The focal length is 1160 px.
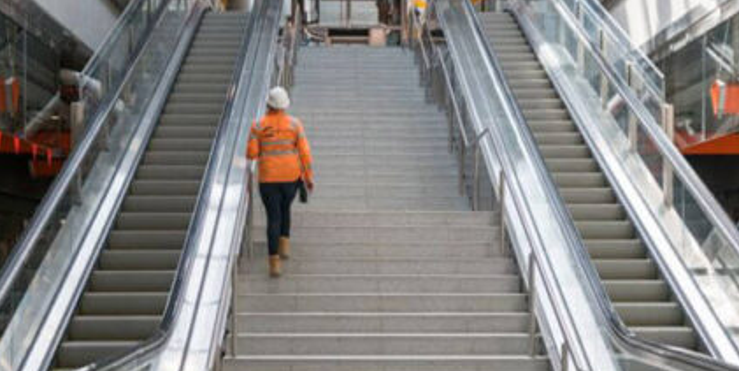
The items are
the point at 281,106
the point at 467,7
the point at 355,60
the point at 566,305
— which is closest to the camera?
the point at 566,305

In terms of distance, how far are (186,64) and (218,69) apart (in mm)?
485

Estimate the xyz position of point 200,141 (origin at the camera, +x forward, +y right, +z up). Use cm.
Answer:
(1167, -169, 44)

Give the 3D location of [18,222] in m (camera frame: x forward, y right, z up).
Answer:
(18.49, -5.59, -0.59)

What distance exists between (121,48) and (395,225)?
4233mm

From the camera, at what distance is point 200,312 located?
7.46 m

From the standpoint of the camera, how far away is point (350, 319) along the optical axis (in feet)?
26.8

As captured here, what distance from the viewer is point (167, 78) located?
43.8 feet

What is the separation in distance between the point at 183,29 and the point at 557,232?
8.34 meters

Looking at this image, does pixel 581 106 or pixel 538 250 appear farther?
pixel 581 106

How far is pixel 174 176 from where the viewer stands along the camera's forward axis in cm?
1079

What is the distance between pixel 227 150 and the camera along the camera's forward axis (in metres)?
10.0

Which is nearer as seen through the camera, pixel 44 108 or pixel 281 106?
pixel 281 106

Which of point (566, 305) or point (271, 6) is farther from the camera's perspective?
point (271, 6)

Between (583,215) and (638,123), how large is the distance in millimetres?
945

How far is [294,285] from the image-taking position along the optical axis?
8788 mm

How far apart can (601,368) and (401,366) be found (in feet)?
4.23

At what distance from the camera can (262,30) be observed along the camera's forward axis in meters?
14.9

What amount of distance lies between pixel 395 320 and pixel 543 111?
484 cm

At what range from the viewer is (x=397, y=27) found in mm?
37775

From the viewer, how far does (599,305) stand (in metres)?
7.18

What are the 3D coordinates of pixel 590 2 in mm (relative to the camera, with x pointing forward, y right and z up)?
(13978, 2656, 2192)

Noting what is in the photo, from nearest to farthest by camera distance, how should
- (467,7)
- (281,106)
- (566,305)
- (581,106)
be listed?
(566,305) < (281,106) < (581,106) < (467,7)
